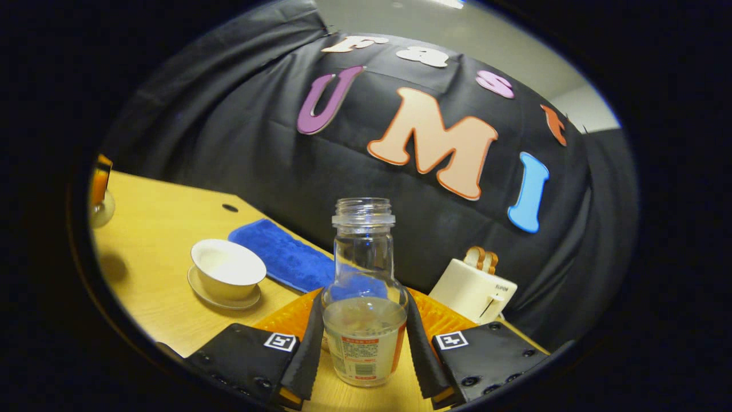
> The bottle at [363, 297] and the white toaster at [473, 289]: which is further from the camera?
The white toaster.
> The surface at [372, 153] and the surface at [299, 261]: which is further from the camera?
The surface at [372, 153].
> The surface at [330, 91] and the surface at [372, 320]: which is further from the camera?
The surface at [330, 91].
